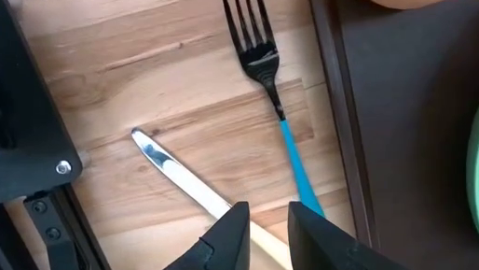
Using only one horizontal arrow key, which one, left or right, walks a crosshair from the knife at (x=164, y=162) onto the fork at (x=255, y=47)? right
If the box drawn around the teal handle at (x=307, y=193) is expanded until it covers the knife at (x=164, y=162) too, which vertical edge of the box stays where it was, the right or left one? right
If this image loads line by line from the top down, which of the teal handle at (x=307, y=193) or the fork at (x=255, y=47) appears on screen first? the fork
